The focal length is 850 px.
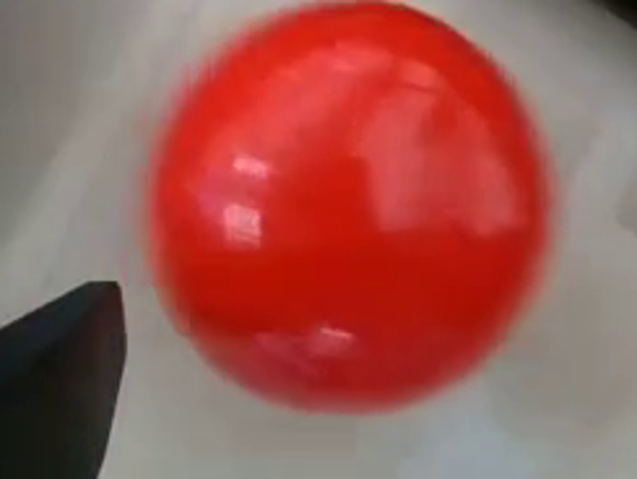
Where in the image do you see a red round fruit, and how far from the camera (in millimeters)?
[344,204], 115 millimeters

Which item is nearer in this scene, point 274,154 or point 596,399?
point 274,154

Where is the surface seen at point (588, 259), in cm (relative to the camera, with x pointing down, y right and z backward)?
(0.3, 4.6, -14.3)

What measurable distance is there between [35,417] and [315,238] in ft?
0.148

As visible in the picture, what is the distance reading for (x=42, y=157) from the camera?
0.136 meters

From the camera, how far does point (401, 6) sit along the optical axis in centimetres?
12.5

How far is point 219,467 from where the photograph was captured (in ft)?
0.469

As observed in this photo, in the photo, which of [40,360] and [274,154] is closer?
[40,360]

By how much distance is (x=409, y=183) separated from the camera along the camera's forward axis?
11.6cm

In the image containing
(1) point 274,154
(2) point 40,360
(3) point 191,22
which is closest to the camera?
(2) point 40,360

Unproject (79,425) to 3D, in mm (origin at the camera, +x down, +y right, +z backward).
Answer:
(20, -25, -93)

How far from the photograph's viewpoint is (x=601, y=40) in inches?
5.48

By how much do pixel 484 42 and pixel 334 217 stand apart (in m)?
0.045

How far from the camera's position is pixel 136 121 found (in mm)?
136

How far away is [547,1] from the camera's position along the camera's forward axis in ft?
0.453

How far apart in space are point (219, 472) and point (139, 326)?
1.08 inches

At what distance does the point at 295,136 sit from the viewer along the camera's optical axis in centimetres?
11.5

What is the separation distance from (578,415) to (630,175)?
42 millimetres
